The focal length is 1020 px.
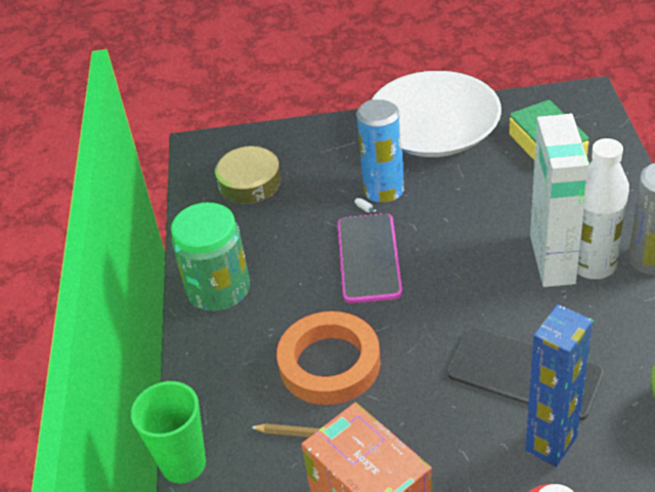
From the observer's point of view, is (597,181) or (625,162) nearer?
(597,181)

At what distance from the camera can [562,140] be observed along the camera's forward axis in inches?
43.26

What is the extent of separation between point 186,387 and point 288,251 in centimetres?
31.1

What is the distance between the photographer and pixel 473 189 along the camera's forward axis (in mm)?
1332

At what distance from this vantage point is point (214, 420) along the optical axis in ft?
3.62

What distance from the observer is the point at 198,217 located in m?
1.17

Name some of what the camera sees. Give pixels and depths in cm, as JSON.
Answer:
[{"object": "bottle", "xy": [603, 212], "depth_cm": 112.5}, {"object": "phone", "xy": [368, 258], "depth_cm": 124.6}, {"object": "can", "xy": [381, 150], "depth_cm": 126.2}, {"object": "box", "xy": [558, 199], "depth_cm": 110.1}]

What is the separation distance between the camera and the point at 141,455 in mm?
1270

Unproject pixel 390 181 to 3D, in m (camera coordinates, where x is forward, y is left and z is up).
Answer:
(1.301, -0.081, 0.082)

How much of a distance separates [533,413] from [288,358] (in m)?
0.28

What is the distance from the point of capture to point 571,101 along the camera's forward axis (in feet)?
4.74

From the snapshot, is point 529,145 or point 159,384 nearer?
point 159,384

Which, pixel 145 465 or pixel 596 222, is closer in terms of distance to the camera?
pixel 596 222

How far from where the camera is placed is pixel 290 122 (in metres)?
1.47

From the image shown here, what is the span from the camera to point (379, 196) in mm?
1316

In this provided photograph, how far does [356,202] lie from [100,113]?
0.35m

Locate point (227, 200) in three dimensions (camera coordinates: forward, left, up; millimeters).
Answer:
(1361, 134, 61)

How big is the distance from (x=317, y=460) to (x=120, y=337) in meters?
0.45
